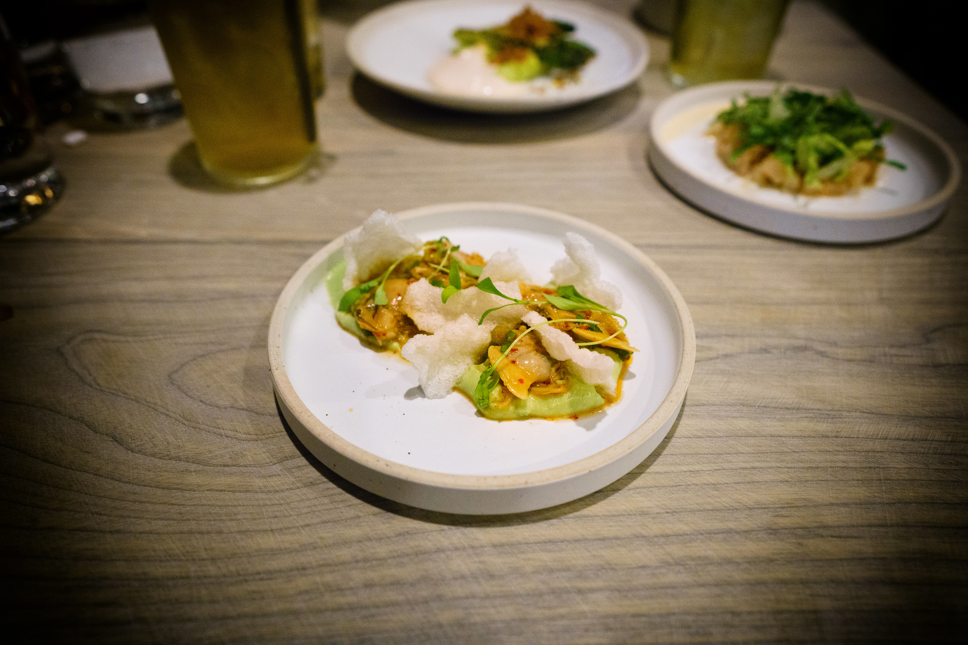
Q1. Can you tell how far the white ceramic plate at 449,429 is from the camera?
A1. Approximately 29.4 centimetres.

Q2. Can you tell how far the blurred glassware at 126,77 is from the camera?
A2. Approximately 52.0 centimetres.

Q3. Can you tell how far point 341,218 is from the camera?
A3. Approximately 45.3 centimetres.

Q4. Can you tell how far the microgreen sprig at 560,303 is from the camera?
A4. Approximately 31.4 centimetres.

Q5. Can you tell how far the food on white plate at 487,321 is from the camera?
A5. Approximately 31.3 centimetres.

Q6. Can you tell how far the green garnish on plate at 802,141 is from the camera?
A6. Approximately 43.9 centimetres.

